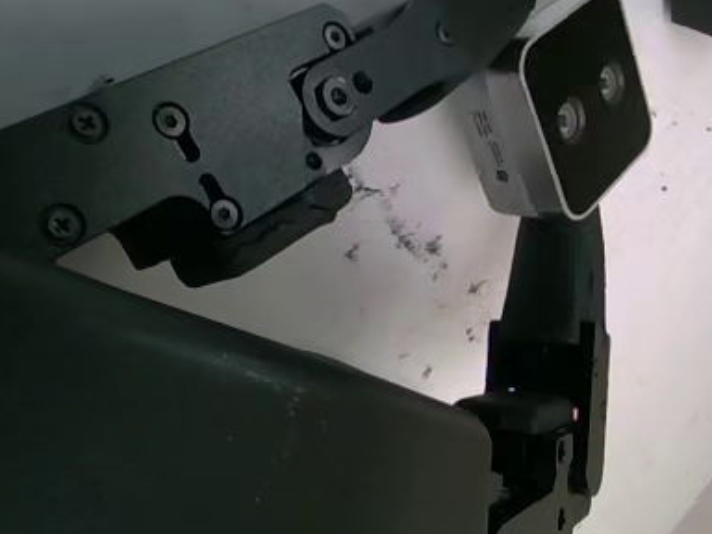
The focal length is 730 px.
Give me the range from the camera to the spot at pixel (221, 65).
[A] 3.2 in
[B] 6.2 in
[A]
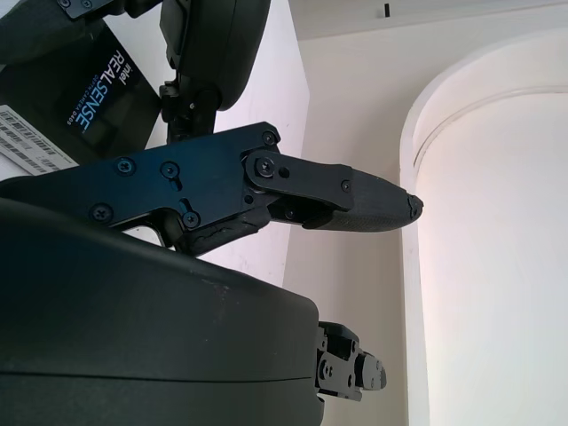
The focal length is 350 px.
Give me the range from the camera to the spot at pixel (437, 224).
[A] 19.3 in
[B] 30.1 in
[B]
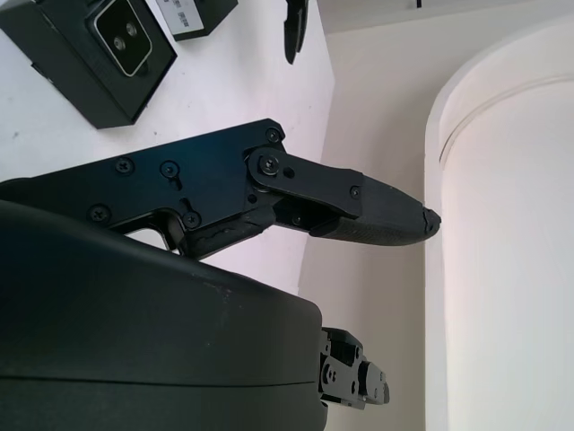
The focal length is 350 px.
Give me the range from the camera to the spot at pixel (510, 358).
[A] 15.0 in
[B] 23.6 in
[B]
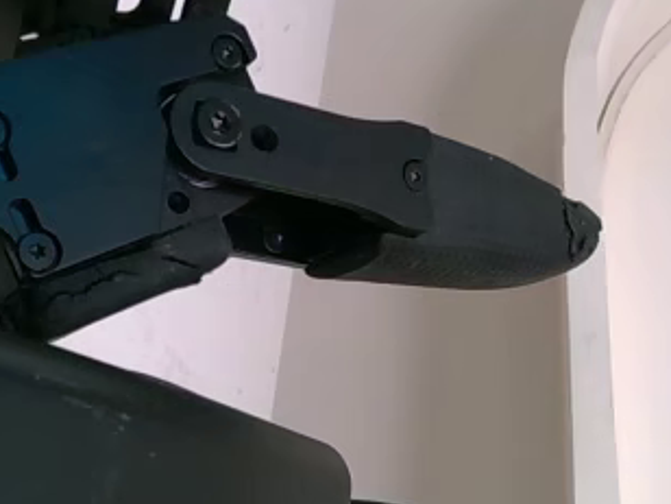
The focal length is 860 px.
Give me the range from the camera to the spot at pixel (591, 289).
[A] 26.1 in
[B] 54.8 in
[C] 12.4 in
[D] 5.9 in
[A]
